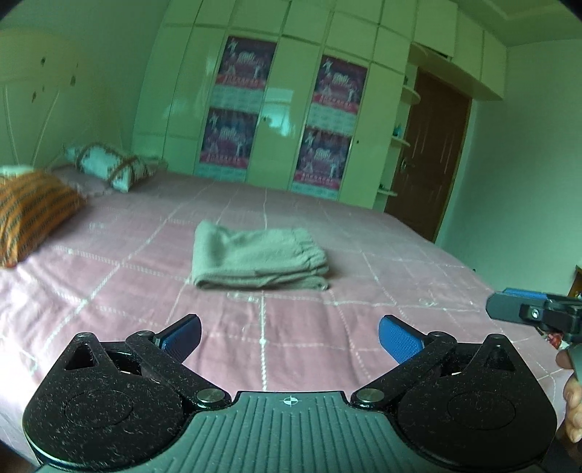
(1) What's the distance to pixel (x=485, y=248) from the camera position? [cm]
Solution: Close to 231.5 centimeters.
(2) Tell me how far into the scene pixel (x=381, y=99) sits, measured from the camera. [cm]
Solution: About 191.2 centimeters.
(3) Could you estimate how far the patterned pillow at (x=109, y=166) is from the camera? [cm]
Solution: Depth: 89.7 centimeters.
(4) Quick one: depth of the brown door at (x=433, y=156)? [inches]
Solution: 103.4 inches.
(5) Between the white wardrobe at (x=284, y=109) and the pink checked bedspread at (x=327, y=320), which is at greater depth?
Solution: The white wardrobe is the farther one.
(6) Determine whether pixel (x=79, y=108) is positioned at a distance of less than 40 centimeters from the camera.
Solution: no
